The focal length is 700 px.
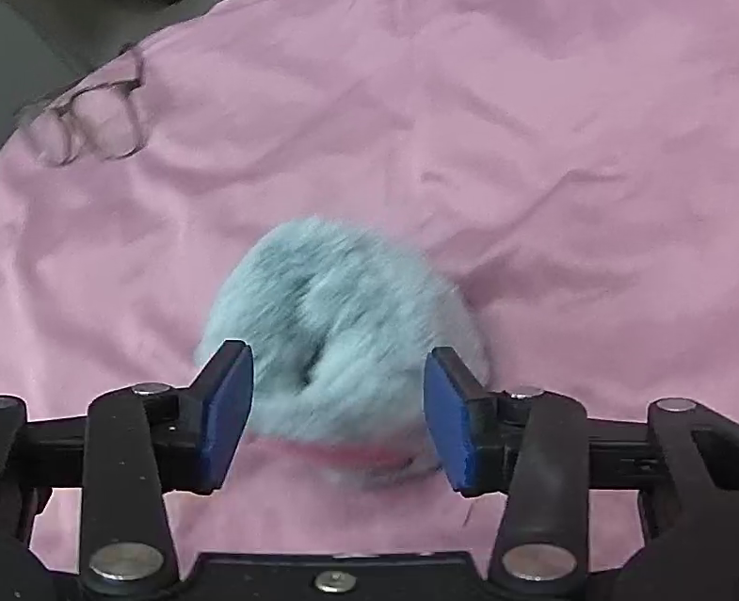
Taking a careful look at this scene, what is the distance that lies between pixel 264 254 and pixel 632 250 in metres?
0.122

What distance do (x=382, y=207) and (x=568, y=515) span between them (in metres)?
0.232

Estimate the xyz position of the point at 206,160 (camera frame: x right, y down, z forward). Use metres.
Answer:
(-0.087, -0.074, 0.365)

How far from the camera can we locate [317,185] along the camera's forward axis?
0.314 m

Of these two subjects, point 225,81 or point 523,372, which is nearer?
point 523,372

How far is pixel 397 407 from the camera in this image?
0.657 feet

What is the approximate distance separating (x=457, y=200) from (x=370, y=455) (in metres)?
0.113

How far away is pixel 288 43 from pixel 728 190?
258 millimetres

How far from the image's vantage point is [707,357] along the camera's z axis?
0.195m

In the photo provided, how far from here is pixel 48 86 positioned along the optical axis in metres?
1.226

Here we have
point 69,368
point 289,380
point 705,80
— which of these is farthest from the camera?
point 69,368

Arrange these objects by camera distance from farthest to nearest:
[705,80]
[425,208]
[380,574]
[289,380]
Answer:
[425,208]
[705,80]
[289,380]
[380,574]

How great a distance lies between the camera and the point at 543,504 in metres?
0.072

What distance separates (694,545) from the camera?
6.1 cm

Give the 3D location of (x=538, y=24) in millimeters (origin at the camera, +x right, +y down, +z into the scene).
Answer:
(76, -120, 289)

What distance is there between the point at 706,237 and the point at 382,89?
17.5 centimetres

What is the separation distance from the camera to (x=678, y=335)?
0.204m

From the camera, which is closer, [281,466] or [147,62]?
[281,466]

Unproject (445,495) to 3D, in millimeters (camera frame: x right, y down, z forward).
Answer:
(25, 63, 220)

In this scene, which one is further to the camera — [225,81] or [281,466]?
[225,81]

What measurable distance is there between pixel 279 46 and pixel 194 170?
8.8 centimetres

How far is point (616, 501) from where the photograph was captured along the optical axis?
0.173 metres

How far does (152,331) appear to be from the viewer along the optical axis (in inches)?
12.74
